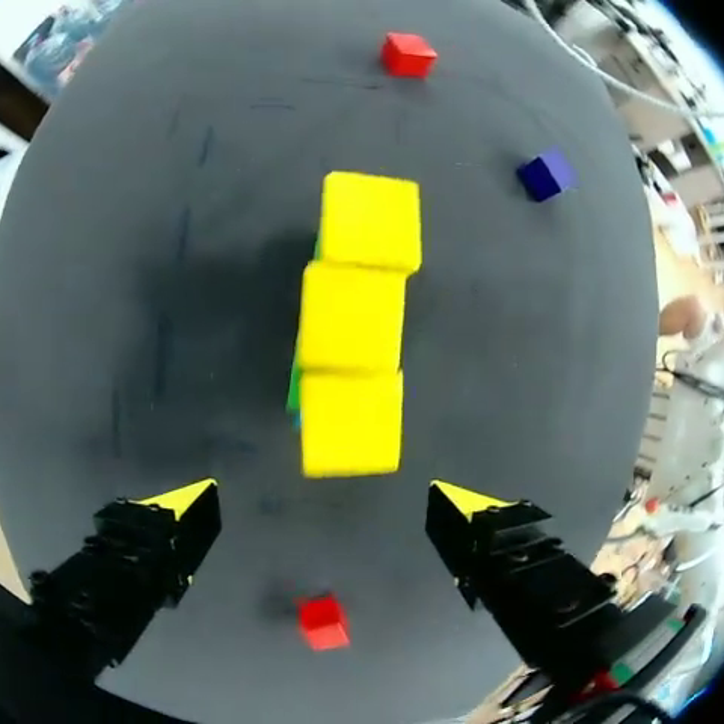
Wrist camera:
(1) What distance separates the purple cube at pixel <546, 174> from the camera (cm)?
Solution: 15.3
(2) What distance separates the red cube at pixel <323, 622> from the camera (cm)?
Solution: 17.1
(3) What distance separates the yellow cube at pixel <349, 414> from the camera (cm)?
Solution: 9.2
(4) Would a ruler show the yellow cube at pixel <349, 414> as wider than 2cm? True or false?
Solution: True.
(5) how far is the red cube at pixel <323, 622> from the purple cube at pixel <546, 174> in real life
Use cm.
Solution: 35.7
